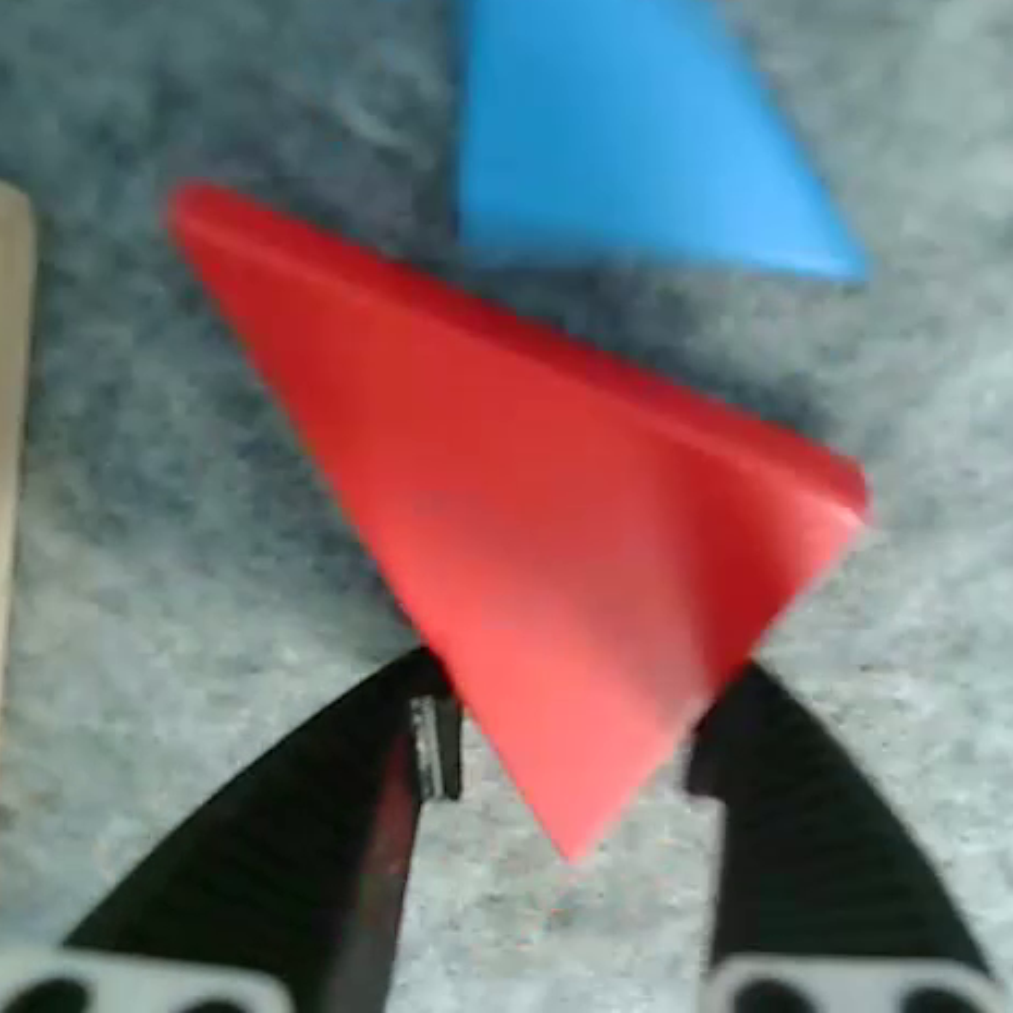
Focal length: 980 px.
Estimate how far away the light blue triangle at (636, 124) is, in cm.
8.0
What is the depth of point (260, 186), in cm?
8.7
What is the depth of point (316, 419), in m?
0.094
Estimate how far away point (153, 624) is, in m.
0.120
